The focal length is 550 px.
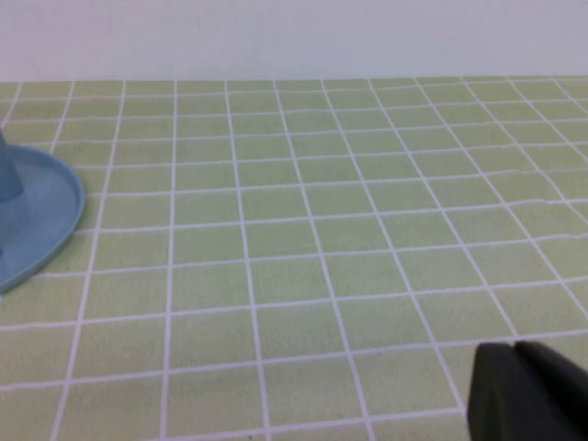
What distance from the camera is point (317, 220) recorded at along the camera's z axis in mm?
397

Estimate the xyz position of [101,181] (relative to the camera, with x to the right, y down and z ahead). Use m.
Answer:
(-0.141, -0.035, 0.425)

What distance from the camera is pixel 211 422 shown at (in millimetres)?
271

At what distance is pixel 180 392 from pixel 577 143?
15.97 inches

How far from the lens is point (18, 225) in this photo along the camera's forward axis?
0.376 meters

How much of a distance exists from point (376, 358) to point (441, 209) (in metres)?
0.152

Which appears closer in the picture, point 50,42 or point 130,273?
point 130,273

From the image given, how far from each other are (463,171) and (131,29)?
33.4 cm

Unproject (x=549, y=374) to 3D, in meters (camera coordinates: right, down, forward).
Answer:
(0.046, 0.025, 0.097)

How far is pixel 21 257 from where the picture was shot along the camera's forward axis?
351 millimetres

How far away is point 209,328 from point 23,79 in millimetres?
376

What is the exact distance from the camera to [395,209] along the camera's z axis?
1.351 feet

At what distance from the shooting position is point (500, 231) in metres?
0.396

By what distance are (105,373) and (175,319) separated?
0.049 metres

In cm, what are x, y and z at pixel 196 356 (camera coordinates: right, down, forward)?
(-4.9, 7.0, 30.1)

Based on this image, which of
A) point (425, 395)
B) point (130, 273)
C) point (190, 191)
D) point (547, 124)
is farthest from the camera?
point (547, 124)

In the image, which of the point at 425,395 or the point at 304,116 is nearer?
the point at 425,395

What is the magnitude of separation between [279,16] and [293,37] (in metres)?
0.025

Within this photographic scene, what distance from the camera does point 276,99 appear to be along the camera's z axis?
54.1 centimetres

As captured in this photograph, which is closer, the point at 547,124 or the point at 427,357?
the point at 427,357

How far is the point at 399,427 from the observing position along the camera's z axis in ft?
0.900

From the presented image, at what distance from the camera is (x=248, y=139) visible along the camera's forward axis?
1.585ft

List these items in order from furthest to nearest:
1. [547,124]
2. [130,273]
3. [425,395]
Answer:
[547,124], [130,273], [425,395]
